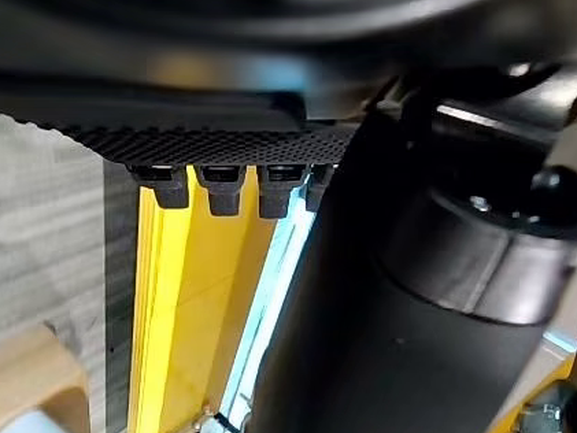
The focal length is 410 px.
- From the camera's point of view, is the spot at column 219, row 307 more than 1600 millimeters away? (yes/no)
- no
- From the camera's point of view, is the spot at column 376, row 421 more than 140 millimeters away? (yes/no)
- no
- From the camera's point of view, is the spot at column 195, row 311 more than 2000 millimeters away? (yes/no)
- no
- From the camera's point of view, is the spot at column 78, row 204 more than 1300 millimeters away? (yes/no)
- no
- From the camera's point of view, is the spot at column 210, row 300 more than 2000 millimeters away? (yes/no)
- no
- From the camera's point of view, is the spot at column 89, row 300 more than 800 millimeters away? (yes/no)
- yes
